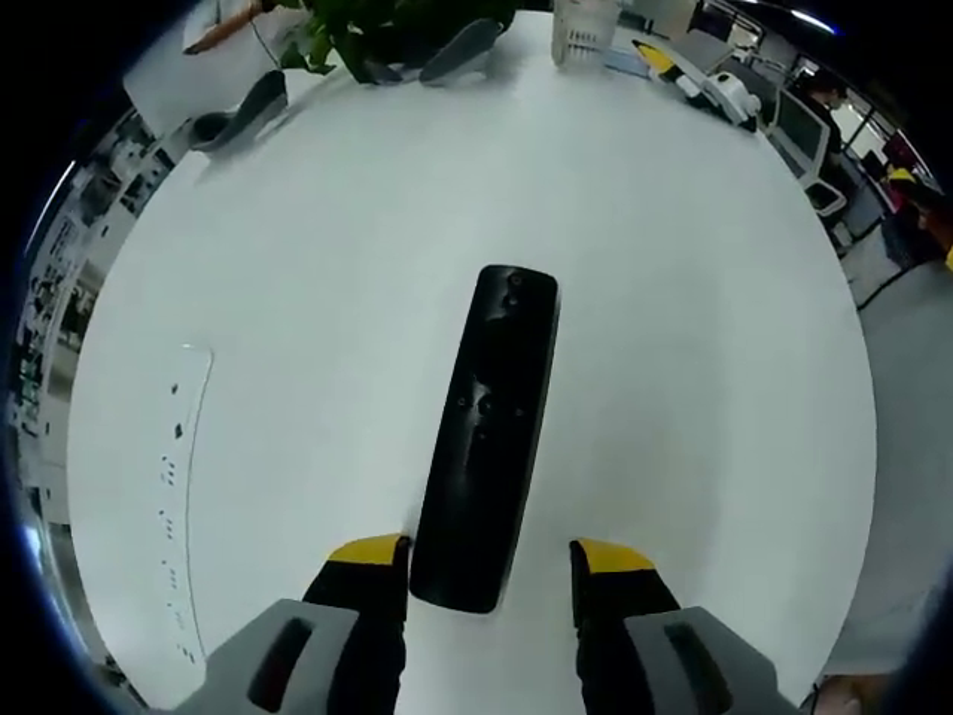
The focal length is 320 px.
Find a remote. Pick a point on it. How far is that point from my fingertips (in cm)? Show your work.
Where the fingertips would meet: pixel (488, 504), depth: about 12.4 cm
Remote: pixel (489, 431), depth: about 12.1 cm
Forward = object depth - fingertip depth = 12.1 - 12.4 = -0.3 cm
Right of the fingertips: about 0.1 cm
Down from the fingertips: about -3.2 cm
Straight-line distance = sqrt(forward^2 + right^2 + down^2) = sqrt((-0.3)^2 + 0.1^2 + (-3.2)^2) = 3.2 cm
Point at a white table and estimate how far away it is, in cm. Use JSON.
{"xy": [702, 343], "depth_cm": 14.3}
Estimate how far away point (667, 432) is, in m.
0.132
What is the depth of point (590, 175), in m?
0.176
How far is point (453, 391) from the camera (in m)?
0.127
